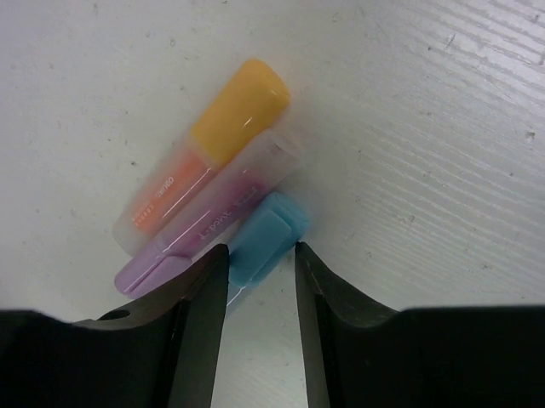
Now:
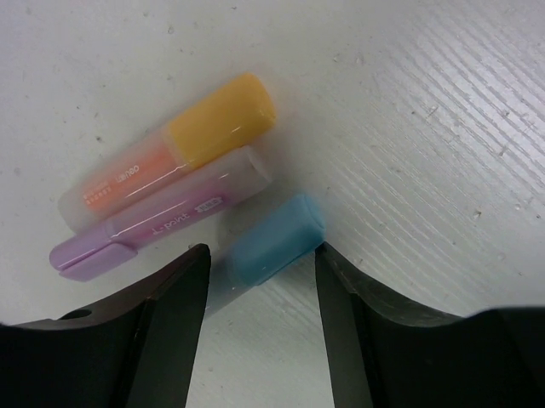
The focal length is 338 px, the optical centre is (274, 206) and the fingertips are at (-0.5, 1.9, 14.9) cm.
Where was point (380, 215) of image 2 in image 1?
[421, 165]
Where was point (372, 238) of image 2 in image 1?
[418, 191]
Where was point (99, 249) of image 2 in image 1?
[156, 265]
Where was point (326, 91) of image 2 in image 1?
[333, 54]
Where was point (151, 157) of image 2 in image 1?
[182, 166]
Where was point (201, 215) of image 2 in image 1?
[242, 208]
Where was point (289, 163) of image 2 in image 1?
[314, 136]
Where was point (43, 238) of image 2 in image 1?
[106, 268]
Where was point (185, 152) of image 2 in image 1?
[211, 152]
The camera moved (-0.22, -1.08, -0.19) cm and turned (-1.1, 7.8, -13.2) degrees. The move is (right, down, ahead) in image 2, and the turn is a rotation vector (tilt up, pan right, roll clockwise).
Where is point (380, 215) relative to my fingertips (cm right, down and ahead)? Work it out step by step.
Same point in image 1: (421, 165)
Lens distortion: small
Without the rotation = (421, 165) rotated by (1.1, -7.8, 13.2) degrees = (375, 189)
Shift in y = 189 - 215 = -26 px
Pixels from centre = 189 - 206 = -17 px
Depth = (focal length × move down - pixels from centre × move ahead) / shift = (338 × (-1.08) - (-17) × (-0.19)) / (-26) = (-365.04 - 3.23) / (-26) = -368.27 / (-26) = 14.2 cm
Right of the camera = (x - centre x) × depth / focal length = (380 - 274) × 14.2 / 338 = 4.5 cm
Down from the camera = (y - centre y) × depth / focal length = (215 - 206) × 14.2 / 338 = 0.4 cm
Offset = (right, down, depth) - fingertips = (4.5, 0.4, 14.2) - (-0.5, 1.9, 14.9) = (5.0, -1.5, -0.7) cm
Between the fingers? no
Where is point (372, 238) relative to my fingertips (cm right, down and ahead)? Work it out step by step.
Same point in image 1: (418, 191)
Lens distortion: small
Without the rotation = (418, 191) rotated by (1.1, -7.8, 13.2) degrees = (367, 212)
Shift in y = 212 - 238 = -26 px
Pixels from centre = 212 - 206 = 6 px
Depth = (focal length × move down - pixels from centre × move ahead) / shift = (338 × (-1.08) - 6 × (-0.19)) / (-26) = (-365.04 - (-1.14)) / (-26) = -363.9 / (-26) = 14.0 cm
Right of the camera = (x - centre x) × depth / focal length = (372 - 274) × 14.0 / 338 = 4.1 cm
Down from the camera = (y - centre y) × depth / focal length = (238 - 206) × 14.0 / 338 = 1.3 cm
Offset = (right, down, depth) - fingertips = (4.1, 1.3, 14.0) - (-0.5, 1.9, 14.9) = (4.6, -0.6, -0.9) cm
Between the fingers? maybe
